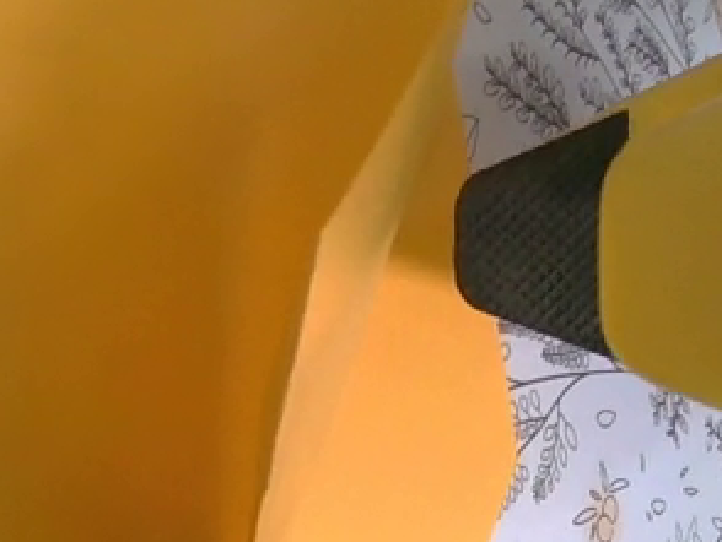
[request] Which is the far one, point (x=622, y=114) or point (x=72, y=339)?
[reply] point (x=622, y=114)
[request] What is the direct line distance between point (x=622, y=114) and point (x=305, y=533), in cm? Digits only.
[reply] 6.2
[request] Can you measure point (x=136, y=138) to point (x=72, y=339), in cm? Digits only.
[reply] 2.3
